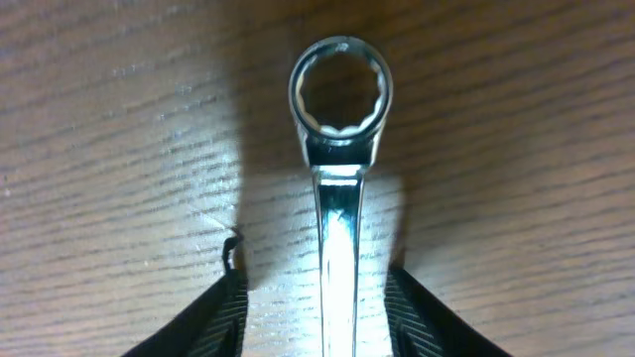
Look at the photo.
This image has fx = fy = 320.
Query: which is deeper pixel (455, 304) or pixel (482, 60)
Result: Pixel (455, 304)
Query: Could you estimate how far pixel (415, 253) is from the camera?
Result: 8.9 centimetres
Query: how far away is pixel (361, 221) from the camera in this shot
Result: 8.4 centimetres
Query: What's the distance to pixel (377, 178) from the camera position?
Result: 7.7 centimetres
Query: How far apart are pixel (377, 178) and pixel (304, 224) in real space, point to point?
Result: 2.3 centimetres
